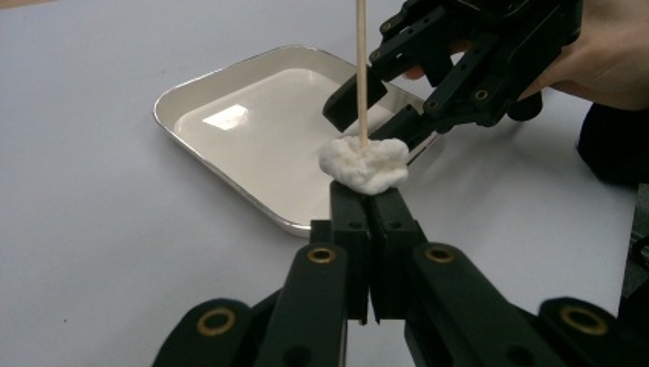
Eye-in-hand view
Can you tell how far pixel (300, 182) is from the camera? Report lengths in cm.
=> Close to 19.3 centimetres.
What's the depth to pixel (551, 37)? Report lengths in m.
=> It's 0.149 metres away.
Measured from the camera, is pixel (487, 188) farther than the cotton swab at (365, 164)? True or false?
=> true
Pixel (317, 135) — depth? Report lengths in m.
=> I'd estimate 0.225 metres.
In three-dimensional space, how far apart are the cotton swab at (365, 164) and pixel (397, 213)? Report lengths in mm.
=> About 17 millimetres, straight-line.
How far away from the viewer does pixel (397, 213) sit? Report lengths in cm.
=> Roughly 8.3 centimetres from the viewpoint.
